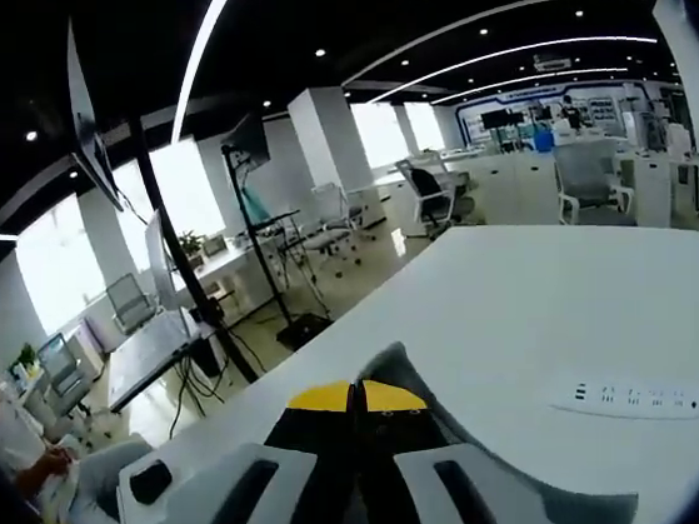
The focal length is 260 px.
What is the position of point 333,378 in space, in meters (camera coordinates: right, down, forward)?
(-0.027, 0.192, 0.408)

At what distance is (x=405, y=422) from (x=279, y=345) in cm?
207.4

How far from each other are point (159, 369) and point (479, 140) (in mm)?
6292

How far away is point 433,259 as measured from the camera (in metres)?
0.711

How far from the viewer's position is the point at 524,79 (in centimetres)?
402.7

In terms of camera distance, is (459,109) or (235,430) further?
(459,109)

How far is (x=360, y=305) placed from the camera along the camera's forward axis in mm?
609

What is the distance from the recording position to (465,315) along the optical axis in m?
0.441

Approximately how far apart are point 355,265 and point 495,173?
181.9cm

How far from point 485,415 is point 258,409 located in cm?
34.9

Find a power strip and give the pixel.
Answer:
(637, 398)

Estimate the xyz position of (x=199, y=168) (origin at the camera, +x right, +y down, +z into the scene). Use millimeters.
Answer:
(-2623, -1646, 3894)

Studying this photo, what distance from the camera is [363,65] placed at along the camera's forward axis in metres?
3.508

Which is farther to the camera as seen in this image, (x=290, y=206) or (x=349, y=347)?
(x=290, y=206)

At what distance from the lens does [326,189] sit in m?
3.245

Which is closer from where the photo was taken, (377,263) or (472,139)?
(377,263)

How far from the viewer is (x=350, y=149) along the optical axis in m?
4.197

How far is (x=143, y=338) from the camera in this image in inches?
20.33
